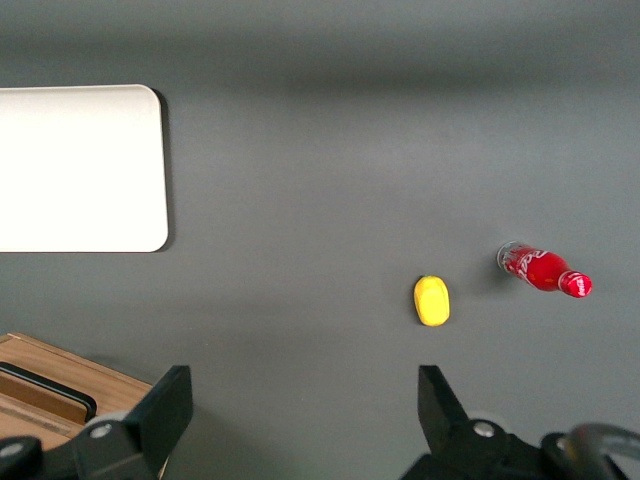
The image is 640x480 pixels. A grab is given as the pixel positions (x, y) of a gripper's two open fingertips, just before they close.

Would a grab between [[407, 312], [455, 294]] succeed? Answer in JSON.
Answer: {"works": true}

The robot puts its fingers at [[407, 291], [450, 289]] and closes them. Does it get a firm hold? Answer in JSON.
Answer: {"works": true}

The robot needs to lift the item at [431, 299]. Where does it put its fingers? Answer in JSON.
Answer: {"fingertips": [[407, 302], [451, 294]]}

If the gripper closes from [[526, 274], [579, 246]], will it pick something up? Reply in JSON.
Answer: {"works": false, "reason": "misses"}

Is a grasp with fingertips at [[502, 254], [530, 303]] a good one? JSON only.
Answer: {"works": false, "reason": "misses"}

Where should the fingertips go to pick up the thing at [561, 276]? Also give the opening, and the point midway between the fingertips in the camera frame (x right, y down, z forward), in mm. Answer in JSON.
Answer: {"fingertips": [[538, 291], [590, 263]], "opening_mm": 68, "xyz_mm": [283, 44, 452]}

